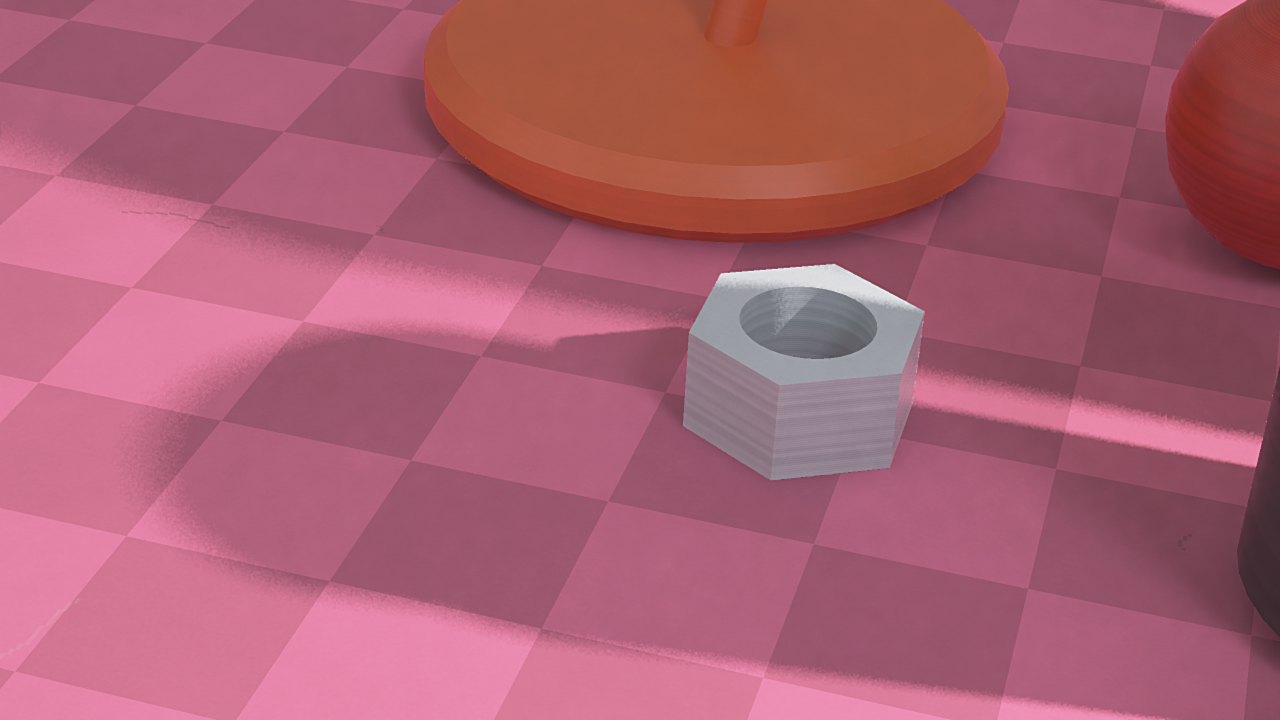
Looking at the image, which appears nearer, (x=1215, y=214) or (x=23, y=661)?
(x=23, y=661)

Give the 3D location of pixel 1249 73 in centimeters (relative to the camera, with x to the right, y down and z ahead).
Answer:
(11.9, -5.6, 43.6)

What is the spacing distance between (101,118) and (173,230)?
0.056 metres

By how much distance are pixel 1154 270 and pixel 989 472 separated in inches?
3.44

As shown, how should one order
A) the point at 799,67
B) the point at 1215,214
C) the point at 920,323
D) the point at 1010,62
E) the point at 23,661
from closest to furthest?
the point at 23,661, the point at 920,323, the point at 1215,214, the point at 799,67, the point at 1010,62

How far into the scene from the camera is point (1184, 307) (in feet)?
1.479

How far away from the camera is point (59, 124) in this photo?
1.633 feet

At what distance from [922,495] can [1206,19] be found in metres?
0.236

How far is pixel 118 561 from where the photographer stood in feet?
1.201

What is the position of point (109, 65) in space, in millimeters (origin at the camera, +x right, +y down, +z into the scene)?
(-125, -69, 524)

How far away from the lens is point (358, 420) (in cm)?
40.4

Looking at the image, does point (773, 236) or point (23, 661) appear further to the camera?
point (773, 236)

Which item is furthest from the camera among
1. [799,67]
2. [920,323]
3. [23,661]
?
[799,67]

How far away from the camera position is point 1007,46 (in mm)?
556

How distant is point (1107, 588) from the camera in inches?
14.63

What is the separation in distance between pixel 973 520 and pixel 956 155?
11.4cm

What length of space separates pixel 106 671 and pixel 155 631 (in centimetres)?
1.1

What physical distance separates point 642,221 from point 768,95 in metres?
0.047

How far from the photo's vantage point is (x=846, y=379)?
385 millimetres

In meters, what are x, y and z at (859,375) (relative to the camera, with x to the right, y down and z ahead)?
(0.038, 0.003, 0.386)

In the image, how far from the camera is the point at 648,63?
1.626 ft

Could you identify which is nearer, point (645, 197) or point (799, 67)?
point (645, 197)

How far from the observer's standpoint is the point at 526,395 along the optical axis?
1.356ft
